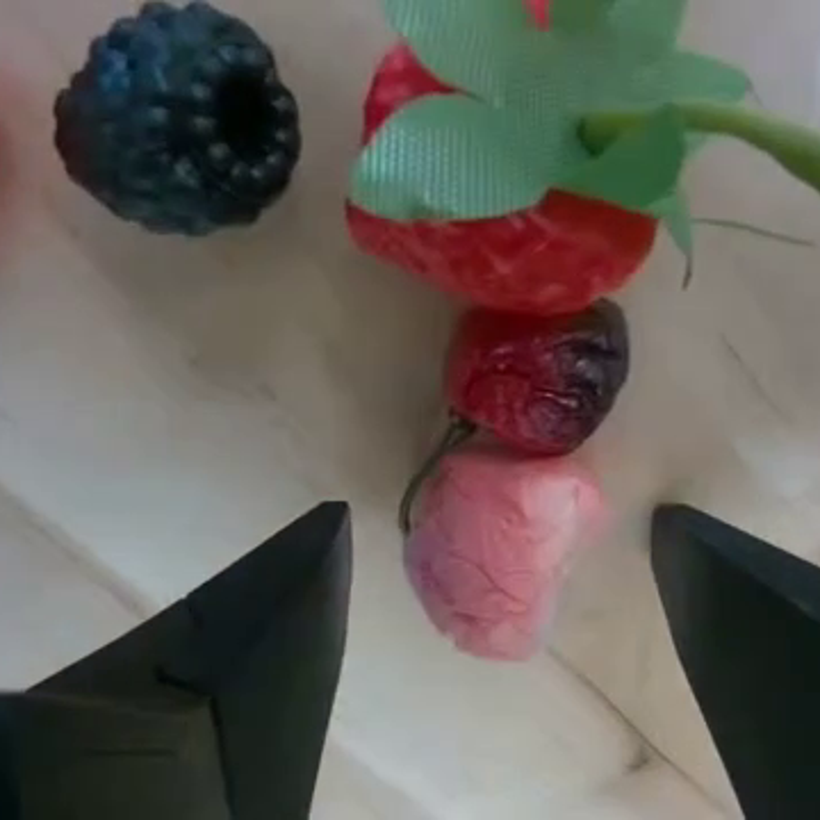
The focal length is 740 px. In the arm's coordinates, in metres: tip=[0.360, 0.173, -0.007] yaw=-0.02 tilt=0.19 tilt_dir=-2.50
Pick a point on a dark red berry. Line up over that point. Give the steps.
Dark red berry: pixel (540, 374)
Spot straight below the gripper: (527, 537)
Offset right in the image: about 0.000 m
Offset up in the image: about 0.028 m
Image right, in the arm's axes = (cos(yaw), sin(yaw)) = (cos(-0.02), sin(-0.02)) = (1.000, -0.020)
Image up, in the arm's axes = (-sin(yaw), cos(yaw)) = (0.020, 1.000)
Move = offset right * image right + offset up * image up = 0.000 * (1.000, -0.020) + 0.028 * (0.020, 1.000) = (0.001, 0.028) m
Goal = tip + move = (0.360, 0.173) + (0.001, 0.028) = (0.361, 0.201) m
Distance to move = sqrt(0.001^2 + 0.028^2) = 0.028 m
Lined up already (within 0.02 m)? 0.028 >= 0.02, so no
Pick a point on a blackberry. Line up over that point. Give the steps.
Blackberry: pixel (176, 115)
Spot straight below the gripper: (527, 537)
Offset right in the image: about -0.040 m
Offset up in the image: about 0.058 m
Image right, in the arm's axes = (cos(yaw), sin(yaw)) = (cos(-0.02), sin(-0.02)) = (1.000, -0.020)
Image up, in the arm's axes = (-sin(yaw), cos(yaw)) = (0.020, 1.000)
Move = offset right * image right + offset up * image up = -0.040 * (1.000, -0.020) + 0.058 * (0.020, 1.000) = (-0.039, 0.059) m
Goal = tip + move = (0.360, 0.173) + (-0.039, 0.059) = (0.321, 0.232) m
Distance to move = sqrt((-0.039)^2 + 0.059^2) = 0.071 m
Lined up already (within 0.02 m)? 0.071 >= 0.02, so no
